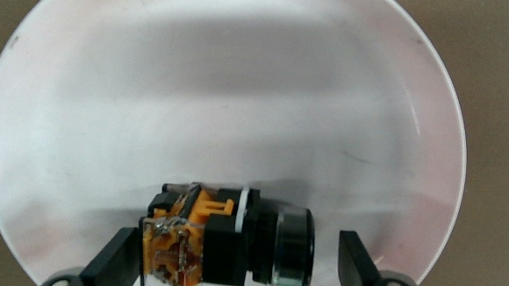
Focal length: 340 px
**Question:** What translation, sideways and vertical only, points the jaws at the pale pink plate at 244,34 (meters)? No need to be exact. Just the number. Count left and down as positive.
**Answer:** (0.00, -0.09)

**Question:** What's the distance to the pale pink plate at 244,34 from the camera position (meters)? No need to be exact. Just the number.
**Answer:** 0.13

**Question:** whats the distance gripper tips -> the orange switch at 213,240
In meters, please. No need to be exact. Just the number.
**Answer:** 0.04

